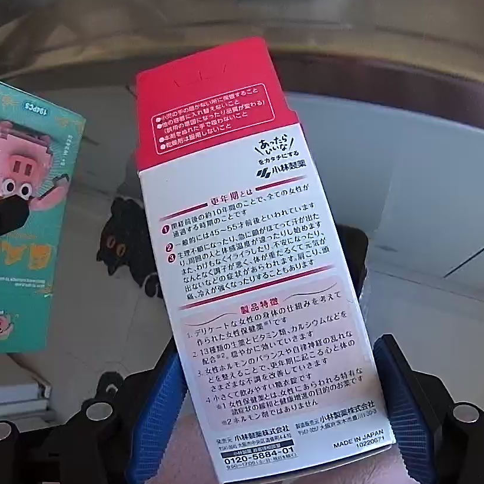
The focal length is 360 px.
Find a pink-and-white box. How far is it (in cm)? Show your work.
Pixel: (268, 329)
Opposite edges: (162, 288), (338, 239)
Apparent size = sqrt((338 - 162)^2 + (288 - 239)^2) = 183 px
Physical size: about 5.4 cm
Depth = focal length * physical size / apparent size = 360 * 5.4 / 183 = 10.6 cm
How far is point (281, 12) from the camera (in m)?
0.17
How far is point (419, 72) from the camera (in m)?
0.14
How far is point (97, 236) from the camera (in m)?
1.24
